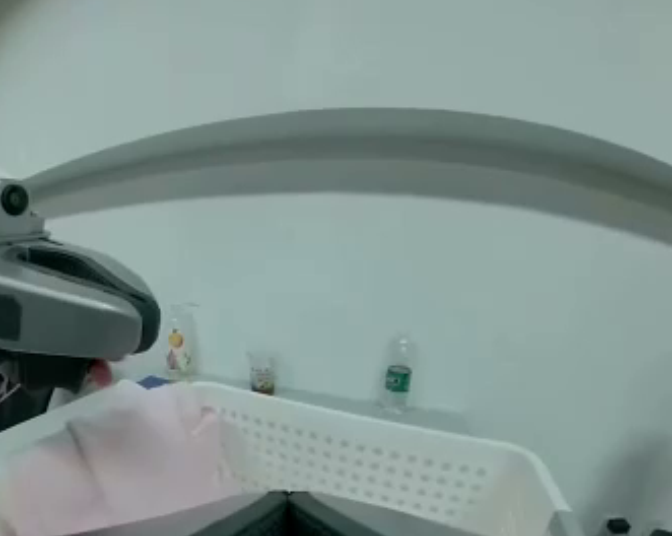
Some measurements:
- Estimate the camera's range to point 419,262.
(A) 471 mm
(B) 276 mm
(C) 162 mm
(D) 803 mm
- (D) 803 mm
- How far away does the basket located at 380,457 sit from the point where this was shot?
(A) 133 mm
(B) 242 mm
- (B) 242 mm
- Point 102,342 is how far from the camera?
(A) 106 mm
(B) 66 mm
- (A) 106 mm
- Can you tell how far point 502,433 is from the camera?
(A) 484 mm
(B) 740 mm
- (B) 740 mm
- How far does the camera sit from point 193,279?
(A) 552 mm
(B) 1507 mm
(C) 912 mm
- (C) 912 mm
